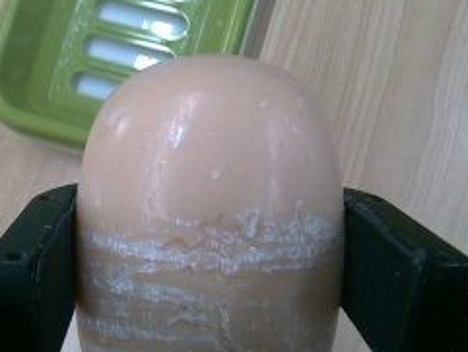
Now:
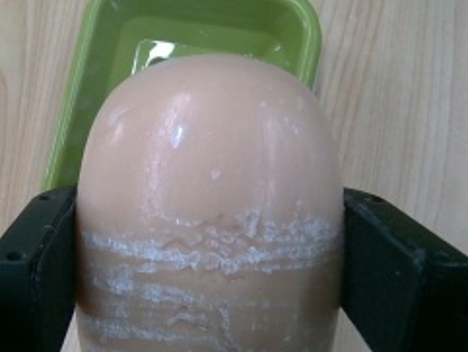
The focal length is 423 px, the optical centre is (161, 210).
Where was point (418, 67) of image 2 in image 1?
out of view
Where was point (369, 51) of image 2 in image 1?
out of view
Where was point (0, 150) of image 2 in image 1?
out of view
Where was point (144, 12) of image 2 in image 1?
out of view
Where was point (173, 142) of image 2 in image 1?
moved
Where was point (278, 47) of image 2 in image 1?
out of view
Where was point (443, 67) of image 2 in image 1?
out of view
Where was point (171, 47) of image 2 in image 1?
out of view
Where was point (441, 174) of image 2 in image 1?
[393, 51]
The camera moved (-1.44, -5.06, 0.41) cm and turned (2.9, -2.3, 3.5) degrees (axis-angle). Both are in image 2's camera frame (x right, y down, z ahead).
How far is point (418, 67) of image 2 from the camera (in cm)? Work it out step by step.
Match in image 1: out of view, so can't triangulate
Depth by eye ~ 18.0 cm
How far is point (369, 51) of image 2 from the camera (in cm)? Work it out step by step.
Match in image 1: out of view, so can't triangulate
Depth by eye ~ 18.3 cm
